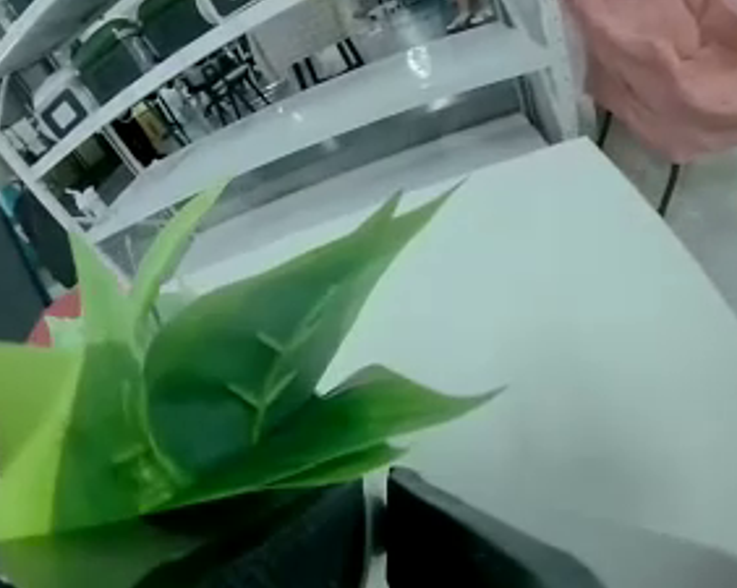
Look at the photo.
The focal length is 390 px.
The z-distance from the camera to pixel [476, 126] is 1.73 meters.
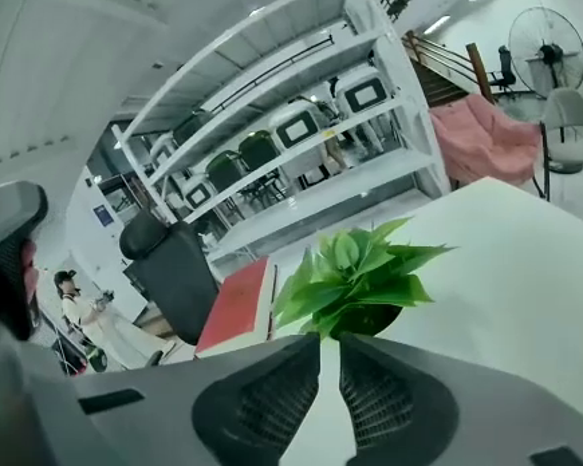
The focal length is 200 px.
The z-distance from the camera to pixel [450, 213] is 0.35 meters.
